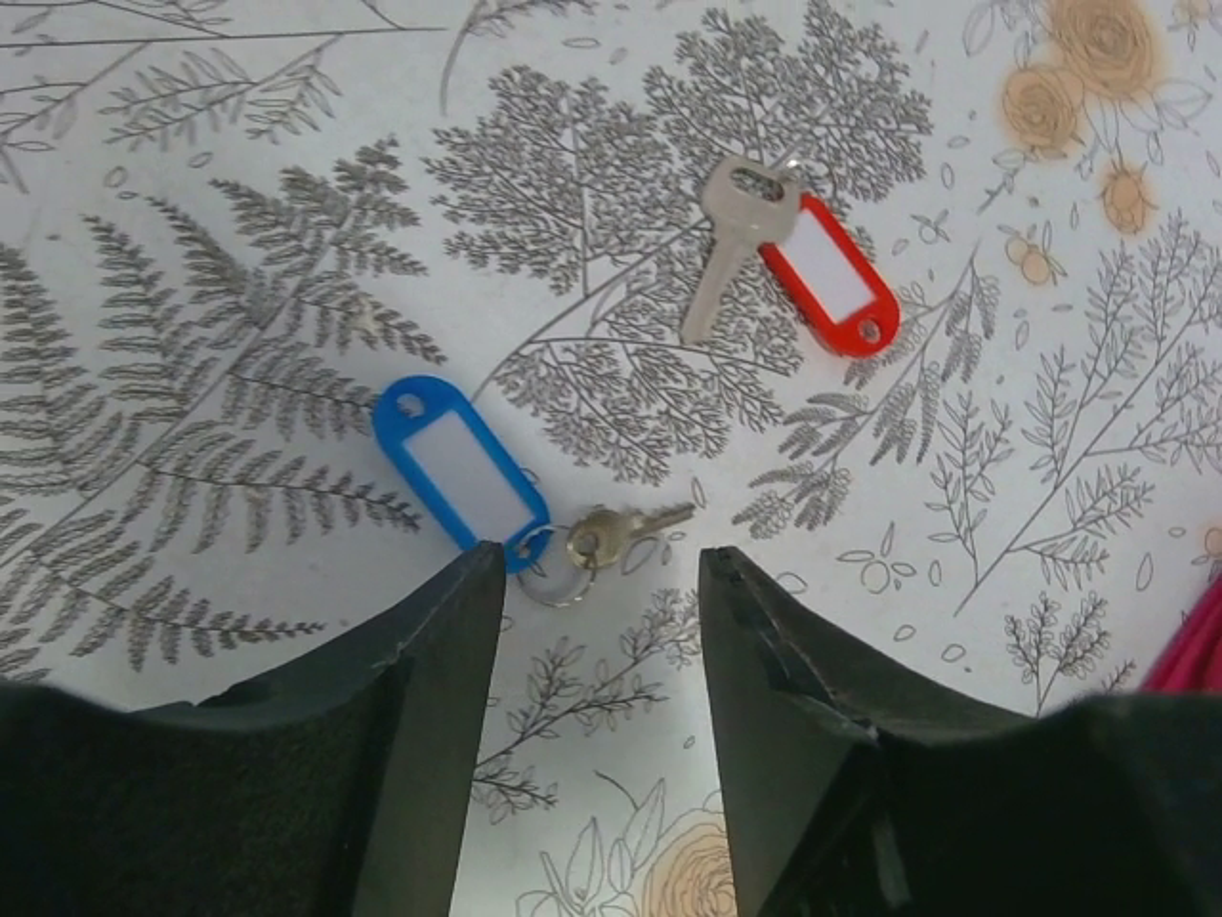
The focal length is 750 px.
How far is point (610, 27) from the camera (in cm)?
19.0
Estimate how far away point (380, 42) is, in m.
0.174
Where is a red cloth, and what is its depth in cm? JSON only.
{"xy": [1190, 663], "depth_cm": 20.2}
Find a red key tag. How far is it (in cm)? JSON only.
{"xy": [833, 285], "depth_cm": 19.1}
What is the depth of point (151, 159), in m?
0.157
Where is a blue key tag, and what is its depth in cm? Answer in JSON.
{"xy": [468, 482], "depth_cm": 16.3}
